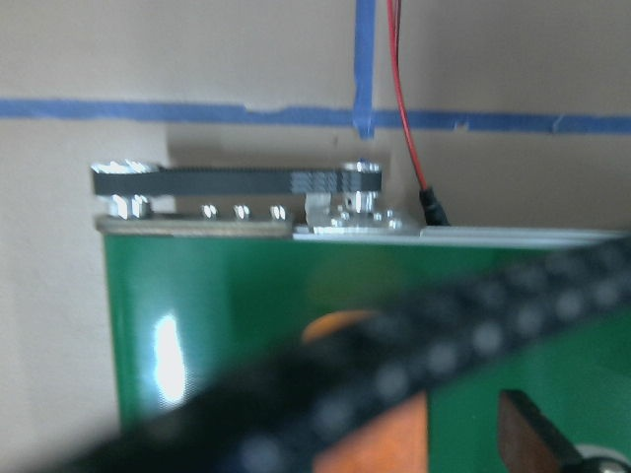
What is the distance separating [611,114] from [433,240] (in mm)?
143

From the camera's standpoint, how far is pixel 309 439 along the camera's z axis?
0.124 m

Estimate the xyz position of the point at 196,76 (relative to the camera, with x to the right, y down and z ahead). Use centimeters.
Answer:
(-6.3, -8.4, 23.8)

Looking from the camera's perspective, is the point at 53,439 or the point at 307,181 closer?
the point at 307,181

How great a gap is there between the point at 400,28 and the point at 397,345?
0.167m

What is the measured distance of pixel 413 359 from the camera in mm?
147

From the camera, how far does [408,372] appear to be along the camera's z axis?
14.5 cm

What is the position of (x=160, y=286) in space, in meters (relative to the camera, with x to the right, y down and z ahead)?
(-0.066, 0.020, 0.190)

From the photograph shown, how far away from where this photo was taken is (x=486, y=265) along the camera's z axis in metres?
0.189

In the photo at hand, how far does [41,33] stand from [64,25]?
0.013m

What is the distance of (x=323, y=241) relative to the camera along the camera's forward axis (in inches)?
7.34

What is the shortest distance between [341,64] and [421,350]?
15.6cm

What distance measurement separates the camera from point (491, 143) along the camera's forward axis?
9.76 inches

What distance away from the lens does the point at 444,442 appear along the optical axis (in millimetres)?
209

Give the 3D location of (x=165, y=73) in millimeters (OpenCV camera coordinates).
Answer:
(-79, -86, 237)

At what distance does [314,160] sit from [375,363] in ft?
0.445

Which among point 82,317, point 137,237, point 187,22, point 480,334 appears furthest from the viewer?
point 82,317

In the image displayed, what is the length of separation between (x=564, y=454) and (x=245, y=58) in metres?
0.216

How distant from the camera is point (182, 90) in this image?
0.239m

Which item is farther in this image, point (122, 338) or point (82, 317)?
point (82, 317)

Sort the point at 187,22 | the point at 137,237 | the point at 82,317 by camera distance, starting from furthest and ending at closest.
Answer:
the point at 82,317
the point at 187,22
the point at 137,237

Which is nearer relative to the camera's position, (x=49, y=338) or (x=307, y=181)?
(x=307, y=181)

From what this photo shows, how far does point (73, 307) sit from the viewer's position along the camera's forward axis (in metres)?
0.266
